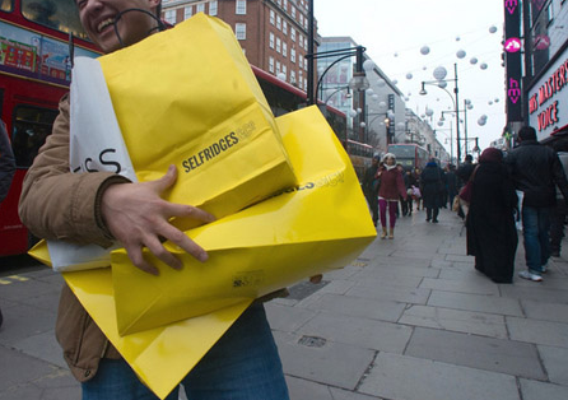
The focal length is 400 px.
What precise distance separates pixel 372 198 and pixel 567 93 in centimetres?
1072

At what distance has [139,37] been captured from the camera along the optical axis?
1.15 m

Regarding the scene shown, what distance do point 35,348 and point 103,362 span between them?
2.62 meters

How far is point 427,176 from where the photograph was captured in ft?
39.8

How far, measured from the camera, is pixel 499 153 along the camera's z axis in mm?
5253

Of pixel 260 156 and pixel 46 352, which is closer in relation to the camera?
pixel 260 156

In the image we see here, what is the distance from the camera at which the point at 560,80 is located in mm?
16251

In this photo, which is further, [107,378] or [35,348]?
[35,348]

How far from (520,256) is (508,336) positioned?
4.51m

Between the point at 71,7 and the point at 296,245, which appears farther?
the point at 71,7

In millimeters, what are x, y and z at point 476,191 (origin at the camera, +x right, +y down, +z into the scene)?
(2609, -108, 5328)

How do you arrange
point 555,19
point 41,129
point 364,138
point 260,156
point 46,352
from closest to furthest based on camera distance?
point 260,156
point 46,352
point 41,129
point 555,19
point 364,138

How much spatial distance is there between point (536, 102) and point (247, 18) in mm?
37733

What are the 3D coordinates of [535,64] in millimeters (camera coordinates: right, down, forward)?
(13312, -7151, 21066)

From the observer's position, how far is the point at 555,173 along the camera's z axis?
5.18 metres

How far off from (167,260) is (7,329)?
355 centimetres

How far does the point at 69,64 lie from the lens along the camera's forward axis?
674 cm

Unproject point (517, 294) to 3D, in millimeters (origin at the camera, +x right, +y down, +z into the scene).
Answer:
(2736, 1112, 4540)

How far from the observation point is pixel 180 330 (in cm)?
83

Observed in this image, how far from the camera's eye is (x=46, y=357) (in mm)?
2861

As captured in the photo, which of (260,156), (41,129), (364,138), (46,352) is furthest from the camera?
(364,138)

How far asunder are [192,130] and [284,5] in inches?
2431

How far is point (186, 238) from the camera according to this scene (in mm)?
723
